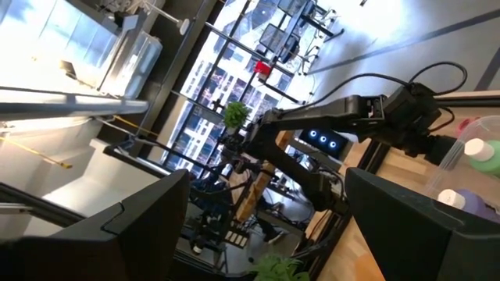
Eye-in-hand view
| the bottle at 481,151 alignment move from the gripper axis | Right by 12.5 inches and down by 3.4 inches. |
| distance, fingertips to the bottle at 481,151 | 15.8 inches. |
